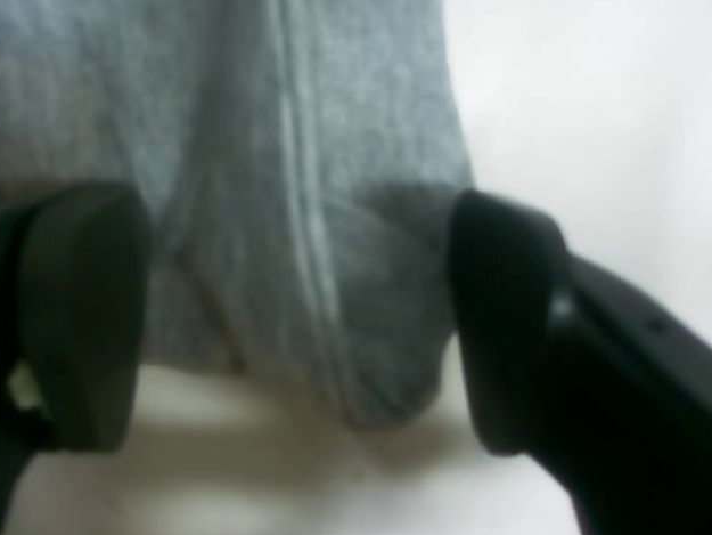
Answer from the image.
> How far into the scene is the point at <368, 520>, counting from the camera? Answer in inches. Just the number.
5.6
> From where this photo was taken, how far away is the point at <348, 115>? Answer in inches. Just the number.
3.8
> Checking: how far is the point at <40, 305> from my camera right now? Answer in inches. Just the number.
2.8
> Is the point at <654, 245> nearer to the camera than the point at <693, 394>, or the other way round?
point at <693, 394>
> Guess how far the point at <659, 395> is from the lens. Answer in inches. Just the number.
2.7
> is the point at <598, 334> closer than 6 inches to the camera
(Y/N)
Y
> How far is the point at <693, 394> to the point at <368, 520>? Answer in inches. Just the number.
3.7
